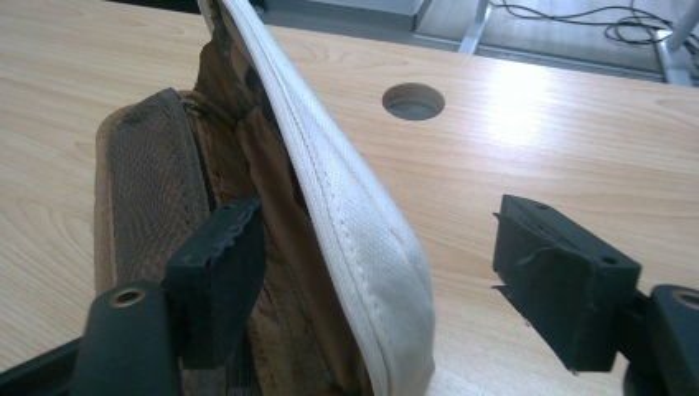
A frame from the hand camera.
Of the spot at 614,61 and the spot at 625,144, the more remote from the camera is the spot at 614,61.
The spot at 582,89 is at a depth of 29.0 centimetres.
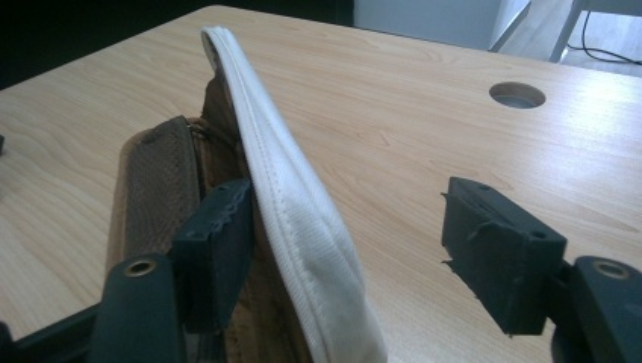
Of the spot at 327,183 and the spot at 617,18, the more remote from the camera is the spot at 617,18.
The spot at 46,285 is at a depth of 21.1 centimetres.
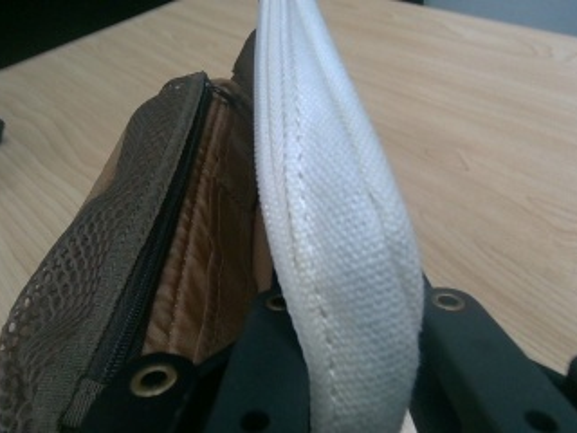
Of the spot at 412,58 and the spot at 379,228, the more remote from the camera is the spot at 412,58.
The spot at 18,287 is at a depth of 22.8 centimetres.
